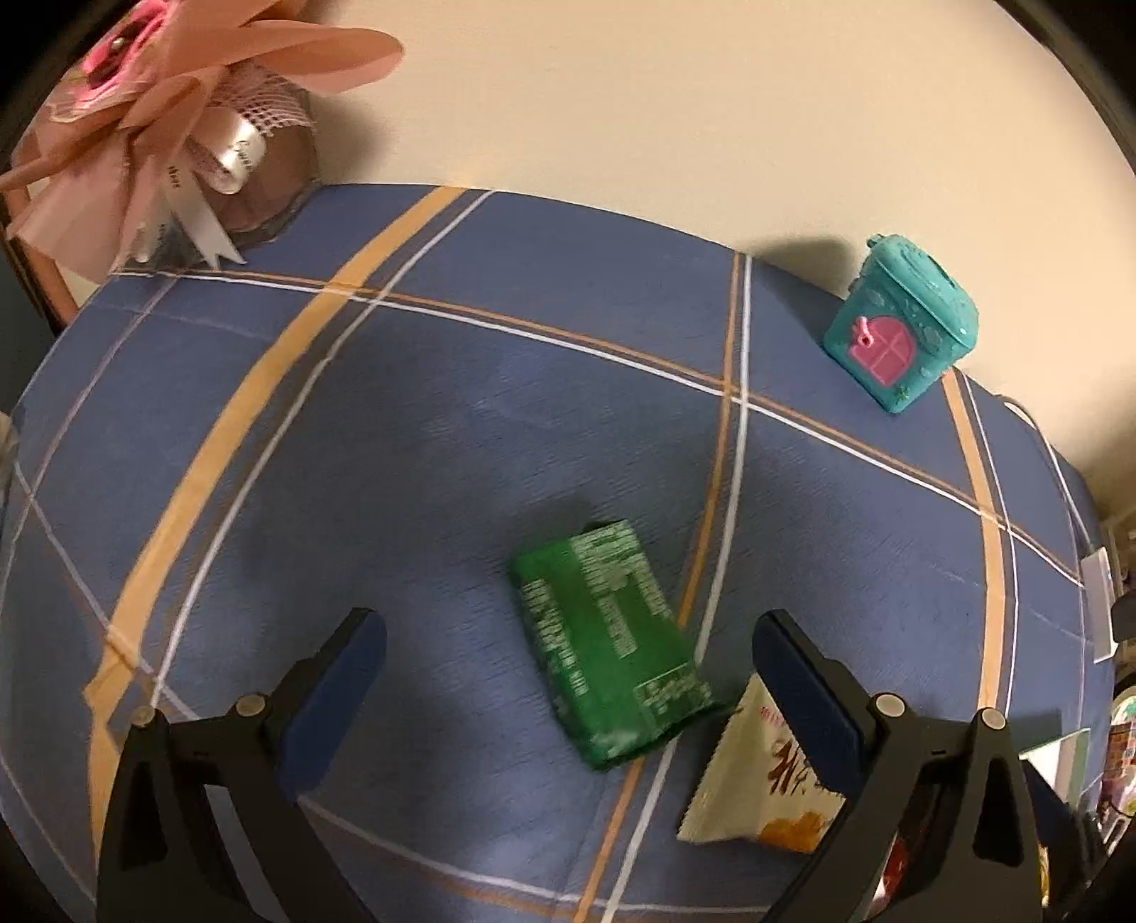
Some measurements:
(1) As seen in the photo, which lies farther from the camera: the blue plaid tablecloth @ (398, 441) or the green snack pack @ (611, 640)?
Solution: blue plaid tablecloth
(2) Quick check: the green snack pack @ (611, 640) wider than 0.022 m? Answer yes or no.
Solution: Yes.
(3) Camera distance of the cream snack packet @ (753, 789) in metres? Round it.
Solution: 0.11
